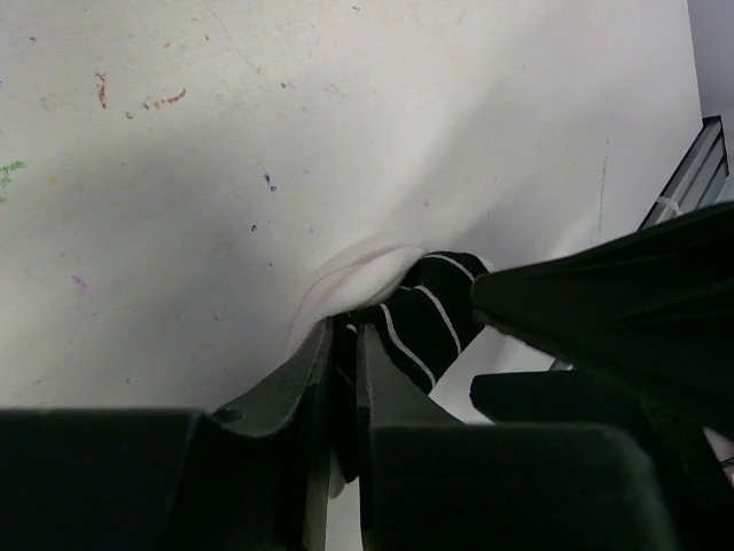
**Question:** Work out whether pixel (661,119) or pixel (469,107) is the more distant one.
**Answer:** Pixel (661,119) is more distant.

**Question:** Work out whether pixel (638,238) or pixel (635,178) is the more distant one.
**Answer:** Pixel (635,178) is more distant.

**Question:** Work out whether pixel (157,167) or pixel (276,31) is the more distant one.
**Answer:** Pixel (276,31) is more distant.

**Question:** What's the camera's distance to pixel (225,288)? Roughly is fine.
**Answer:** Roughly 140 millimeters from the viewpoint.

